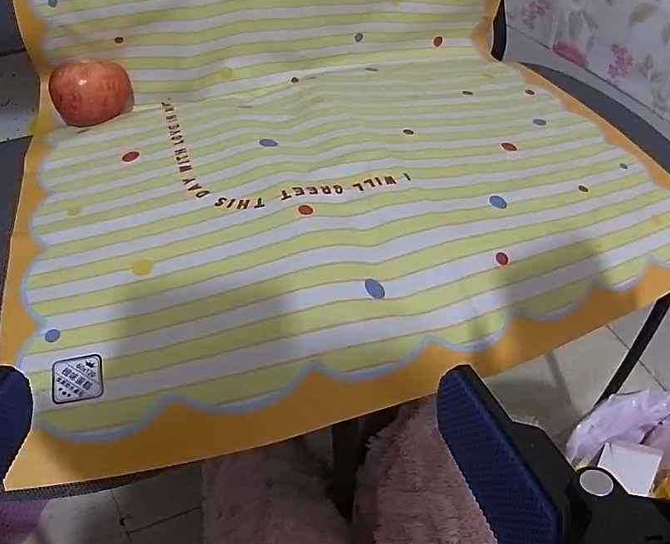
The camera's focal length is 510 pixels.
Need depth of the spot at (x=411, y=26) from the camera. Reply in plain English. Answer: The depth at the spot at (x=411, y=26) is 22.8 inches.
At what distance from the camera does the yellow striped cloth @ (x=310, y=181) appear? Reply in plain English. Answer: The z-distance from the camera to the yellow striped cloth @ (x=310, y=181) is 14.4 inches.
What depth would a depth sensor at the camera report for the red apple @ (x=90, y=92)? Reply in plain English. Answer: The distance from the camera to the red apple @ (x=90, y=92) is 16.3 inches.
